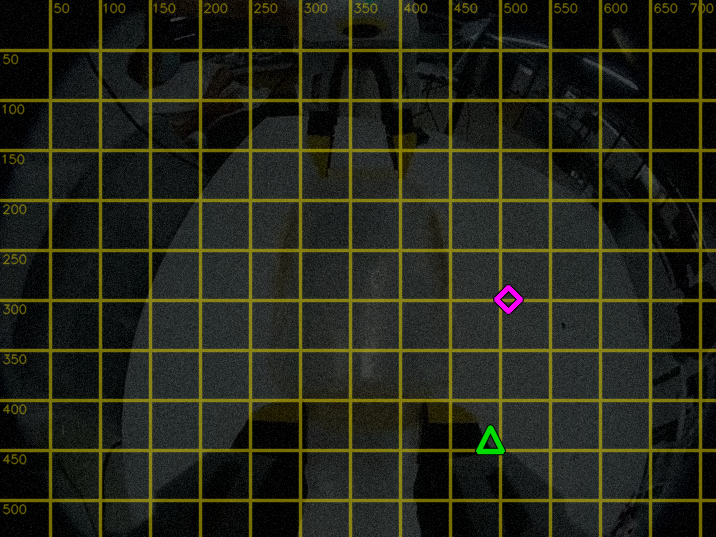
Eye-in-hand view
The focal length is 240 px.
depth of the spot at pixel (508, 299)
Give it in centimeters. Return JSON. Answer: {"estimate_cm": 26.5}
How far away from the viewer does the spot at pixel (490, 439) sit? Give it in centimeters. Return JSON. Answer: {"estimate_cm": 18.2}
